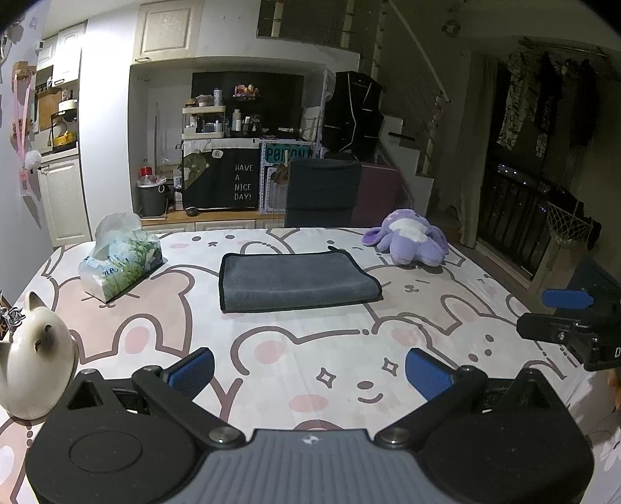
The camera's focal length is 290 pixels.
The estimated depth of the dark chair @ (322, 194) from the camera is 140.5 cm.
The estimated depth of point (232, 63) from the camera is 168.0 cm.
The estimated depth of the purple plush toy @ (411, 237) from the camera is 68.7 cm.
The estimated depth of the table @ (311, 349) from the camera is 43.0 cm.
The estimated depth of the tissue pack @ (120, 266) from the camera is 45.6 cm.
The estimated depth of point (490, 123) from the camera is 226.7 cm.
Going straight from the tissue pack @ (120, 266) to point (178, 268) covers 13.9 cm.
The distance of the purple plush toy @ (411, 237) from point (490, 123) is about 276.1 cm.
